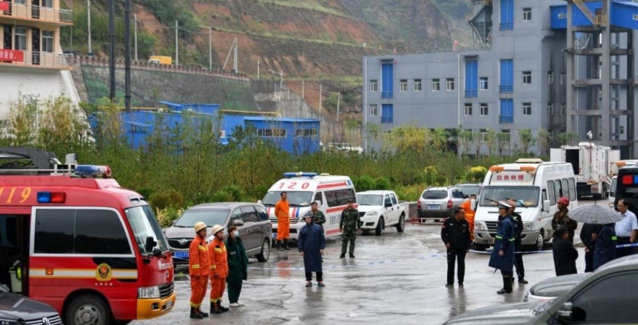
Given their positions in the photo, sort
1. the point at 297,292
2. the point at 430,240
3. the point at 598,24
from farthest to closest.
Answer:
the point at 598,24 > the point at 430,240 > the point at 297,292

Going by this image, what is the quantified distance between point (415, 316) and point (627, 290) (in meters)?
8.02

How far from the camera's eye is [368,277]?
74.5ft

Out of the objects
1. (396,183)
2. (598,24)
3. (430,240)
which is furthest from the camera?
(598,24)

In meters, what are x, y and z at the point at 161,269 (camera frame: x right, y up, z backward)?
(-2.45, -1.66, -15.26)

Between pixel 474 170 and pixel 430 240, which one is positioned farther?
pixel 474 170

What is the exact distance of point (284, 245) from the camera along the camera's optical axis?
2948 centimetres

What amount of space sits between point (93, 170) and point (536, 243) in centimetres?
1587

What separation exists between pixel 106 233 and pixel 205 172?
22005mm

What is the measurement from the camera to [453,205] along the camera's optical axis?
40062mm

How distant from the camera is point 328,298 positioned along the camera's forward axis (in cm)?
1908

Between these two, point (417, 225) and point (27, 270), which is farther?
point (417, 225)

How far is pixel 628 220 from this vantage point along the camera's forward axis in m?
19.3

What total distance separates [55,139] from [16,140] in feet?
6.43

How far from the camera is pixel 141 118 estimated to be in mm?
62062

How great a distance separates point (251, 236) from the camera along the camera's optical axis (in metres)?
25.6

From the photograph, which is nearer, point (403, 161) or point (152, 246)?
point (152, 246)

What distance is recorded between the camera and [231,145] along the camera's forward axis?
45.2 meters

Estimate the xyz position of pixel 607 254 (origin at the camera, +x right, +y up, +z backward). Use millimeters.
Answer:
(5254, -1669, -17828)

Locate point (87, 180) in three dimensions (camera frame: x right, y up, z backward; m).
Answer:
(-3.56, -0.27, -15.07)

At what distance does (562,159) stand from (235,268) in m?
40.1

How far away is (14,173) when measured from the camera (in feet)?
51.9

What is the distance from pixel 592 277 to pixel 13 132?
32.2 m
